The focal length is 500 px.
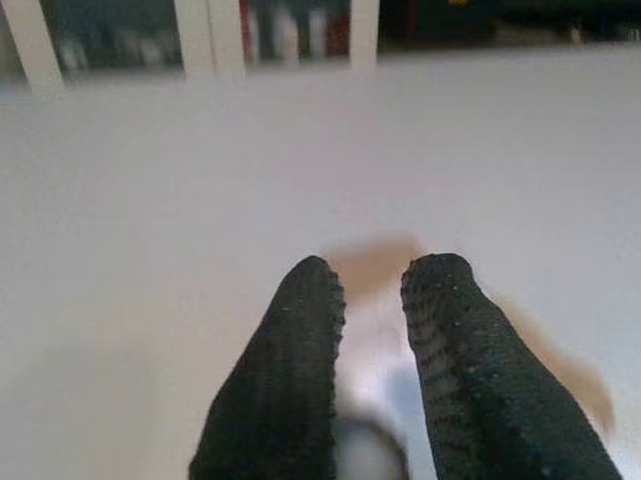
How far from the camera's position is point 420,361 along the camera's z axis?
8.6cm

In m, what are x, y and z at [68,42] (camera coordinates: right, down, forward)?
(-0.447, -0.351, 0.903)

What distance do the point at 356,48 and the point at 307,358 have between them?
3.446ft

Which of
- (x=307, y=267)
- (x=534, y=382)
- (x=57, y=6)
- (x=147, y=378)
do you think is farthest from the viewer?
(x=57, y=6)

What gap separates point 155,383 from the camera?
206 mm

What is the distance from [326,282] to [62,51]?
3.249ft

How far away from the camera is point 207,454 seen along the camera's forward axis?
60mm

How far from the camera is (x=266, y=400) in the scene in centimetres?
6.3

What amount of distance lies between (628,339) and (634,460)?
2.86 inches

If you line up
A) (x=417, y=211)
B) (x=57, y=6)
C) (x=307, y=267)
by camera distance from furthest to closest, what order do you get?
(x=57, y=6)
(x=417, y=211)
(x=307, y=267)

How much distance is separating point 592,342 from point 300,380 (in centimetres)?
20.6

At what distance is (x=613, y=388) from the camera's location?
0.201 meters

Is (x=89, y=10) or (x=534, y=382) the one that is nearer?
(x=534, y=382)

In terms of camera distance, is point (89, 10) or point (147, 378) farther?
point (89, 10)

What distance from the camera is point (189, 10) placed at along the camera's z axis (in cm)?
91.7

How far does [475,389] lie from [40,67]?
3.305 ft

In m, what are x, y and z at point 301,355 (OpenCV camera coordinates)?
(-0.003, 0.016, 0.070)

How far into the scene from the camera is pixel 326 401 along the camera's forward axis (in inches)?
2.59

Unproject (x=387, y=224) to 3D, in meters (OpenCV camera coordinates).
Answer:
(0.042, -0.009, 0.311)

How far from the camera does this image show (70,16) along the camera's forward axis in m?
0.884

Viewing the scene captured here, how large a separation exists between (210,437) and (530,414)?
0.039 meters

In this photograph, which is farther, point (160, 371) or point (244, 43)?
point (244, 43)

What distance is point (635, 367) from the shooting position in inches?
8.29
